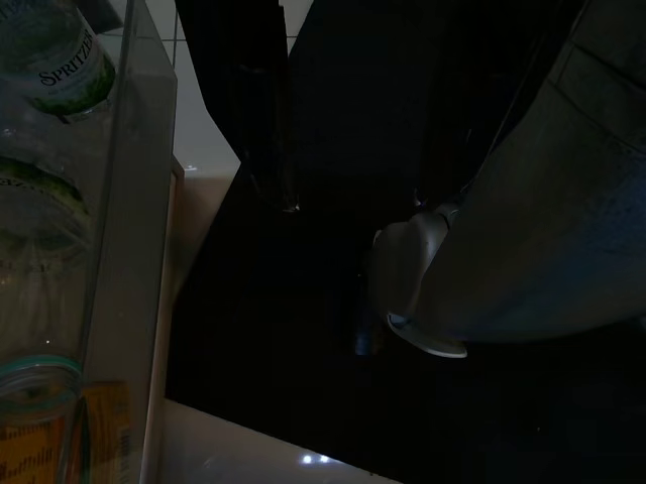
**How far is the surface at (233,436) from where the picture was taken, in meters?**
It's 0.604 m away.

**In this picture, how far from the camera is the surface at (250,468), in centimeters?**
59.1 cm from the camera.

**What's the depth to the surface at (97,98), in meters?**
The depth is 0.243 m.

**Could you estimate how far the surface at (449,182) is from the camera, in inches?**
Depth: 3.6 in.

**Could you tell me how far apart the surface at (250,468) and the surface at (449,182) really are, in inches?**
Around 24.3 in, point to point.

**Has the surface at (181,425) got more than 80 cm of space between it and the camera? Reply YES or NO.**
NO

